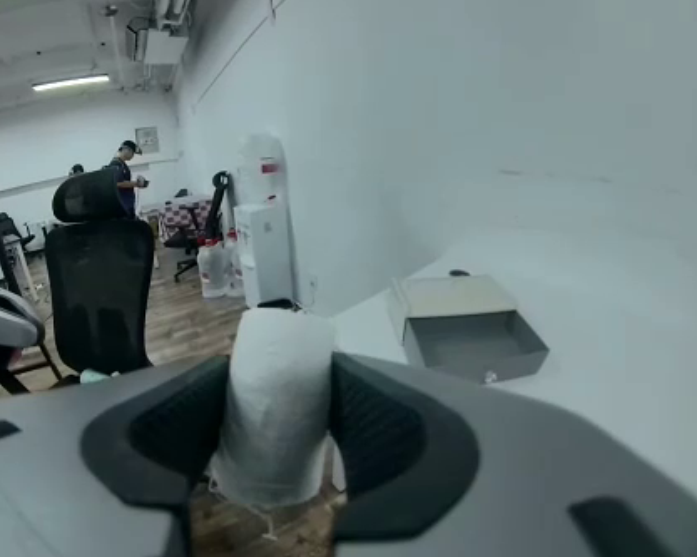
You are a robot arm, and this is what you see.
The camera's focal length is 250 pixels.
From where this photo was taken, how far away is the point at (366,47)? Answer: Roughly 77 cm.
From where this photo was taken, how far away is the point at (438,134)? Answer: Roughly 76 cm.
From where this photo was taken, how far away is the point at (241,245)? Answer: Roughly 157 cm.
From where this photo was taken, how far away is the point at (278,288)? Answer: Roughly 167 cm.
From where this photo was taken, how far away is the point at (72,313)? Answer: Roughly 51 cm.
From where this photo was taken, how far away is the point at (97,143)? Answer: Roughly 233 cm.
